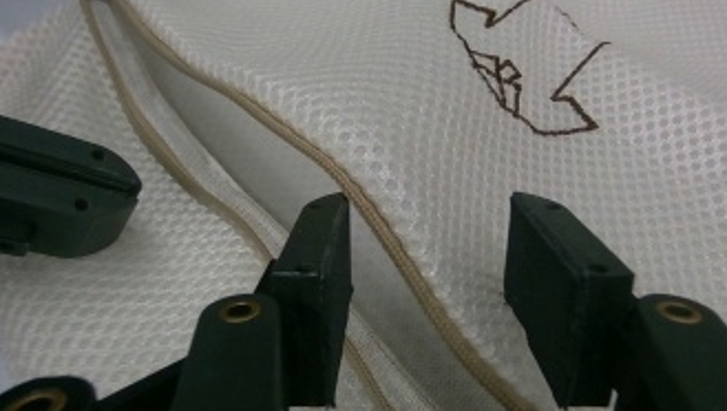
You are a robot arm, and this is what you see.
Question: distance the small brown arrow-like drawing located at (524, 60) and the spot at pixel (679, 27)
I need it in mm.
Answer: 76 millimeters

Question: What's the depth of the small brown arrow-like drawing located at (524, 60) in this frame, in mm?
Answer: 152 millimeters

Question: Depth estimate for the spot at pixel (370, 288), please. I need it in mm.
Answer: 106 millimeters

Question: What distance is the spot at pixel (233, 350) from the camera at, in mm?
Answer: 62 millimeters

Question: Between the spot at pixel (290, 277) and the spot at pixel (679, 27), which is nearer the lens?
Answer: The spot at pixel (290, 277)

